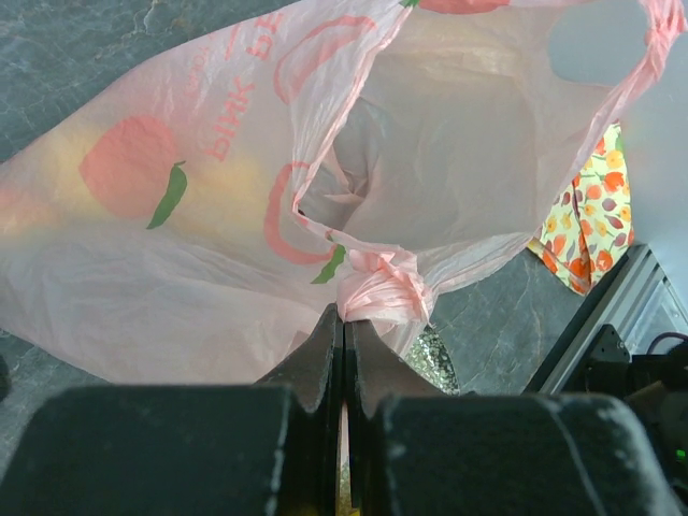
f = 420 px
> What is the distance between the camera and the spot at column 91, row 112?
0.283m
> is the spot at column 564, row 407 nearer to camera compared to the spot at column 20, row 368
yes
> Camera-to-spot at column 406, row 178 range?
0.417m
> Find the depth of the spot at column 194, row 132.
0.273m
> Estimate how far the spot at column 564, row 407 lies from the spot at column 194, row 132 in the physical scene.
0.283m
